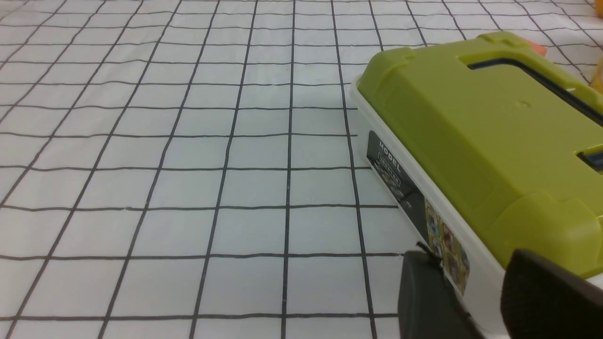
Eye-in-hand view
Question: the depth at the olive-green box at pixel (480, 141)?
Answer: 9.4 inches

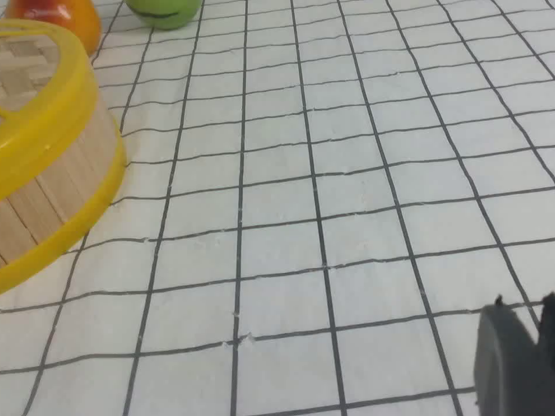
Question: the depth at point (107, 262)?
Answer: 12.5 inches

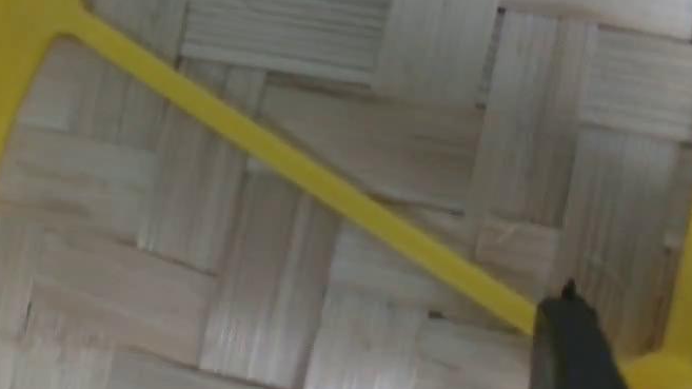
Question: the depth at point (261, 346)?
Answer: 6.3 inches

